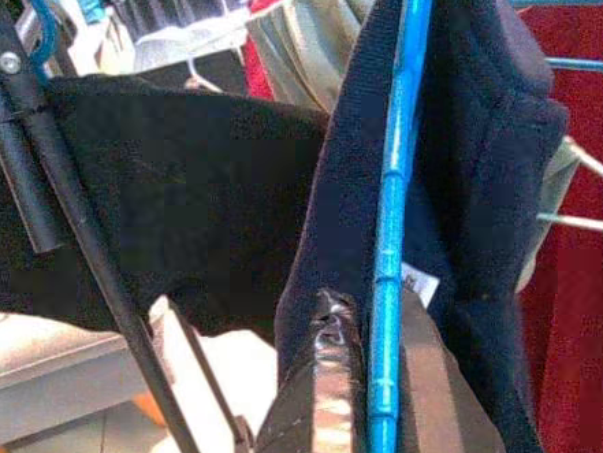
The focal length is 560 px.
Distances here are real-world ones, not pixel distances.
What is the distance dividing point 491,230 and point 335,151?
0.061 metres

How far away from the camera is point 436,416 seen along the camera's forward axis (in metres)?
0.068

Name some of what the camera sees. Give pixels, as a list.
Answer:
- black garment (119,208)

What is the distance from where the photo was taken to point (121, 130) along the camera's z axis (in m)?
0.338

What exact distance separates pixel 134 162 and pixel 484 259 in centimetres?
24.4

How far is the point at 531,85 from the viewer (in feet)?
0.505

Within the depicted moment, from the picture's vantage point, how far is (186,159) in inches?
13.46

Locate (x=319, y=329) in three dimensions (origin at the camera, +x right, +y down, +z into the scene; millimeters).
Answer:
(3, 15, 82)

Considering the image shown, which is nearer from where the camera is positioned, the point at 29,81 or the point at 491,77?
the point at 491,77

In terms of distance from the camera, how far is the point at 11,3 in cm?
30.7

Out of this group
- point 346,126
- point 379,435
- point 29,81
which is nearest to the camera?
point 379,435

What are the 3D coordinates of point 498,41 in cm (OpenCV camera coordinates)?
(5.3, -5.0, 15.1)

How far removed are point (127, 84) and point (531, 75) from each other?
25.0cm

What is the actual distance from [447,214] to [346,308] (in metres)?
0.084

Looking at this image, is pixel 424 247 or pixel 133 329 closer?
pixel 424 247

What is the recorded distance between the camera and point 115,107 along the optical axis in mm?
333

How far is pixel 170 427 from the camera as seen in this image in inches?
20.54

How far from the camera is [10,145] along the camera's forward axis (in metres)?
0.324
